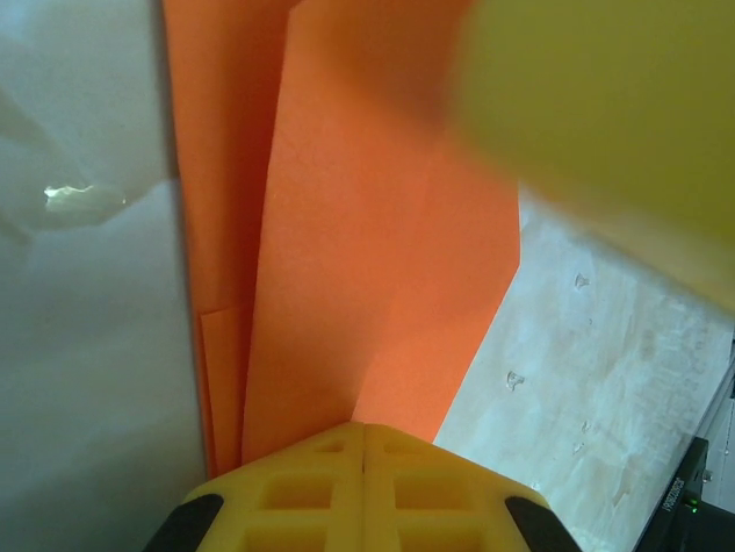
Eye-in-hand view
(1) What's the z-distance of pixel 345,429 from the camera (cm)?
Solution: around 9 centimetres
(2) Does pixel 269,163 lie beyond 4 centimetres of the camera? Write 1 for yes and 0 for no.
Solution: 1
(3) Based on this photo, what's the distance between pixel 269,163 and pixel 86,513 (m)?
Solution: around 0.06 metres
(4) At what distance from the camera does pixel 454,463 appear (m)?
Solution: around 0.07 metres
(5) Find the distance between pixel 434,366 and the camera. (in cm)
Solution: around 11 centimetres
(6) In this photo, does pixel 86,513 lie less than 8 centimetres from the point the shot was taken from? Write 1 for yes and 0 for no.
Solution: 1
